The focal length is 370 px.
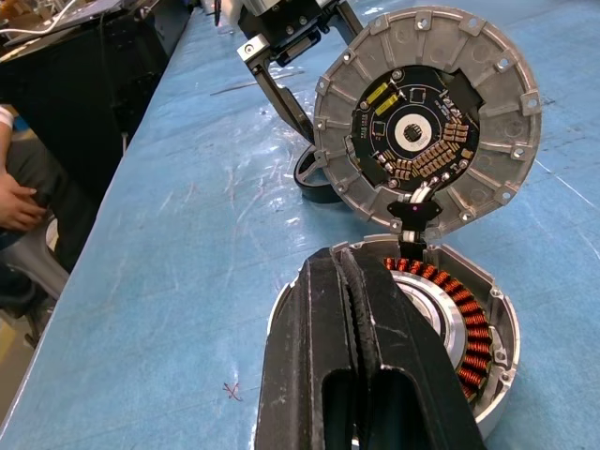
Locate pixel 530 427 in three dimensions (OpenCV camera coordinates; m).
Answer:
(0.091, 0.077, 0.141)

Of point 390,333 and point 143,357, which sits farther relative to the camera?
point 143,357

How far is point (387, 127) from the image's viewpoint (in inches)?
6.65

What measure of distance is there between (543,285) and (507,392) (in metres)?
0.086

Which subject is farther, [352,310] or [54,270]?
[54,270]

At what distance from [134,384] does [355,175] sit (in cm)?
16.0

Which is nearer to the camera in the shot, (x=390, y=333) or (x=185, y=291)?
(x=390, y=333)

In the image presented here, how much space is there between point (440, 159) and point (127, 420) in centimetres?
19.5

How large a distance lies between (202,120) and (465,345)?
387 millimetres

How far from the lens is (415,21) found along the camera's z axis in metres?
0.139

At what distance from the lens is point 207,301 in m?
0.228

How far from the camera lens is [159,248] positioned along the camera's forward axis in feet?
0.912

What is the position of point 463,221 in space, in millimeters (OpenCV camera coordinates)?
(74, -2, 161)

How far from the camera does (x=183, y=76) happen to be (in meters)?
0.598

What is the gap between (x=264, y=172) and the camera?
0.319 metres

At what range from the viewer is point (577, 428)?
0.451 ft

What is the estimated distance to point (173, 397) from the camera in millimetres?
186

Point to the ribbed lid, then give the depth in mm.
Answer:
(427, 112), 158 mm
